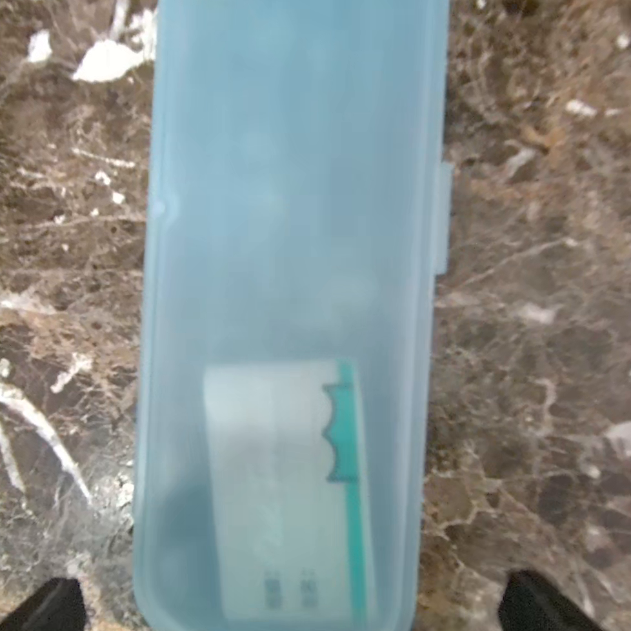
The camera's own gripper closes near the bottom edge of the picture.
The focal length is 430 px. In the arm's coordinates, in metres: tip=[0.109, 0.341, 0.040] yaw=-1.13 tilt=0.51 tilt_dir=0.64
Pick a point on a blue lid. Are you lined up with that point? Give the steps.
Blue lid: at (300, 195)
Where the gripper would land: (293, 572)
Gap right in the image ≈ 0.002 m
Gap up in the image ≈ 0.089 m
Image right, in the arm's axes = (cos(yaw), sin(yaw)) = (cos(-1.13), sin(-1.13)) = (0.427, -0.904)
Image up, in the arm's axes = (-sin(yaw), cos(yaw)) = (0.904, 0.427)
Move = gap right × image right + gap up × image up = 0.002 × (0.427, -0.904) + 0.089 × (0.904, 0.427) = (0.081, 0.036) m
New position = tip + move = (0.109, 0.341) + (0.081, 0.036) = (0.190, 0.377) m
Length of the move = √(0.081² + 0.036²) = 0.089 m
Lined up (within 0.02 m)? 0.089 ≥ 0.02, so no
